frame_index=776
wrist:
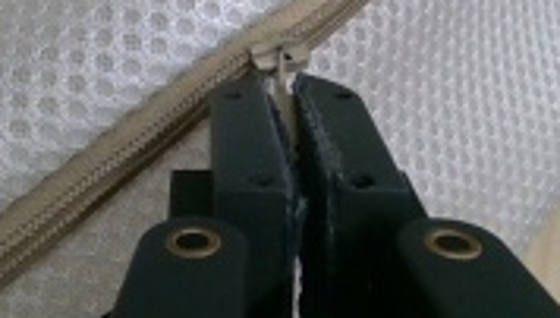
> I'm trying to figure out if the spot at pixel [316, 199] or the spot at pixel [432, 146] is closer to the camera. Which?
the spot at pixel [316, 199]
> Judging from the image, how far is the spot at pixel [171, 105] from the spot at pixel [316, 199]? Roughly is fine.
3 centimetres
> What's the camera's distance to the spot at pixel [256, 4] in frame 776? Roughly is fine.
10 centimetres
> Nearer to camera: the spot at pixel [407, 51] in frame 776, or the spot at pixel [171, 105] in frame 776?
the spot at pixel [171, 105] in frame 776
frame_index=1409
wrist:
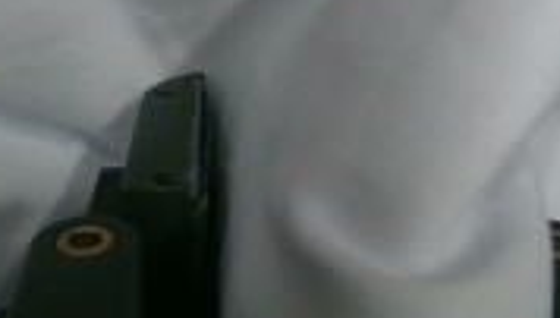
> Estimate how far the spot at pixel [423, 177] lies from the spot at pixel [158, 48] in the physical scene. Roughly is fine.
6 centimetres
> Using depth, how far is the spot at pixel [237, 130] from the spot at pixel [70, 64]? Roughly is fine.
4 centimetres
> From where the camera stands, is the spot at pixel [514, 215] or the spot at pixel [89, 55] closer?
the spot at pixel [514, 215]
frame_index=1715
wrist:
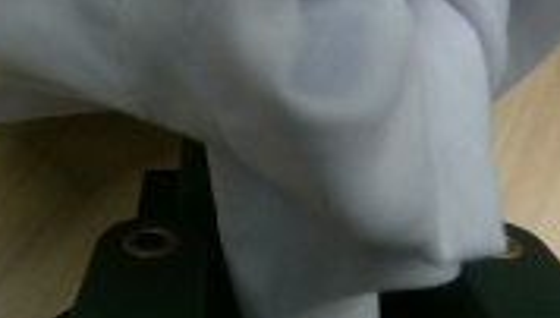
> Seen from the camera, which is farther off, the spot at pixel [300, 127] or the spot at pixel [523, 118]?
the spot at pixel [523, 118]
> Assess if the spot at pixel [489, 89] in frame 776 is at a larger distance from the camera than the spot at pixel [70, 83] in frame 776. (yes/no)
yes
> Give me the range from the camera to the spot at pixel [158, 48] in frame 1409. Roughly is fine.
12 centimetres
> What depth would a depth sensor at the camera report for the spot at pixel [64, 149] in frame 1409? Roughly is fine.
11 centimetres
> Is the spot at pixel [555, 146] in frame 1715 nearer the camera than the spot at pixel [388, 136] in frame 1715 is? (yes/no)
no
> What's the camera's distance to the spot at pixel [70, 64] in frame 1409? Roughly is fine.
11 centimetres
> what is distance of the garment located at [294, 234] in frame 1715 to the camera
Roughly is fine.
7 centimetres
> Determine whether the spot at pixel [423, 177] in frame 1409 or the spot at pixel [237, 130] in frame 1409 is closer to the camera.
the spot at pixel [423, 177] in frame 1409
